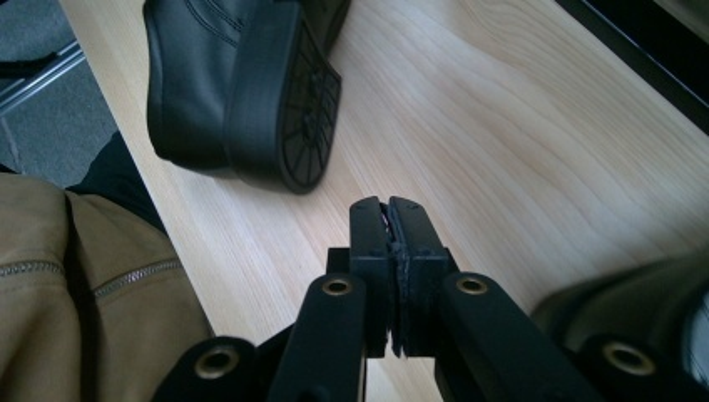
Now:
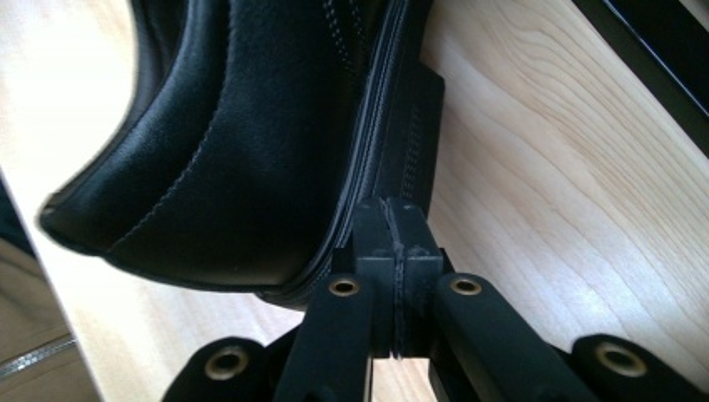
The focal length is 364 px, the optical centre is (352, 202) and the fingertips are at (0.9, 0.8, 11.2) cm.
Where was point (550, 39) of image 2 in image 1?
[515, 8]
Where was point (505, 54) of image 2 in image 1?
[479, 22]
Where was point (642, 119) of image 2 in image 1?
[607, 71]
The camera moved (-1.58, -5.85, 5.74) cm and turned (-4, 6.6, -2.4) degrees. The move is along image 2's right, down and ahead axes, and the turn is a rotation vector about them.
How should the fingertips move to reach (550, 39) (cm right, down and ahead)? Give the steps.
Match in image 1: (515, 8)
Lens distortion: small
With the camera's turn undone = (515, 8) rotated by (4, -6.6, 2.4) degrees = (480, -10)
Shift in x = 480 − 550 = -70 px
Pixels from centre = 480 − 352 = 128 px
Depth = (focal length × move right − pixels from centre × move ahead) ÷ shift = (364 × (-1.58) − 128 × 5.74) ÷ (-70) = (-575.12 − 734.72) ÷ (-70) = -1309.84 ÷ (-70) = 18.7 cm
Right of the camera = (x − centre x) × depth ÷ focal length = (550 − 352) × 18.7 ÷ 364 = 10.2 cm
Down from the camera = (y − centre y) × depth ÷ focal length = (39 − 202) × 18.7 ÷ 364 = -8.4 cm
Offset = (right, down, depth) − fingertips = (10.2, -8.4, 18.7) − (0.9, 0.8, 11.2) = (9.3, -9.2, 7.5) cm
Would closing now pinch that exact spot? no
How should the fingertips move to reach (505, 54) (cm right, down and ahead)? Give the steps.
Match in image 1: (479, 22)
Lens distortion: small
With the camera's turn undone = (479, 22) rotated by (4, -6.6, 2.4) degrees = (445, 1)
Shift in x = 445 − 505 = -60 px
Pixels from centre = 445 − 352 = 93 px
Depth = (focal length × move right − pixels from centre × move ahead) ÷ shift = (364 × (-1.58) − 93 × 5.74) ÷ (-60) = (-575.12 − 533.82) ÷ (-60) = -1108.94 ÷ (-60) = 18.5 cm
Right of the camera = (x − centre x) × depth ÷ focal length = (505 − 352) × 18.5 ÷ 364 = 7.8 cm
Down from the camera = (y − centre y) × depth ÷ focal length = (54 − 202) × 18.5 ÷ 364 = -7.5 cm
Offset = (right, down, depth) − fingertips = (7.8, -7.5, 18.5) − (0.9, 0.8, 11.2) = (6.9, -8.3, 7.3) cm
Would closing now pinch that exact spot? no
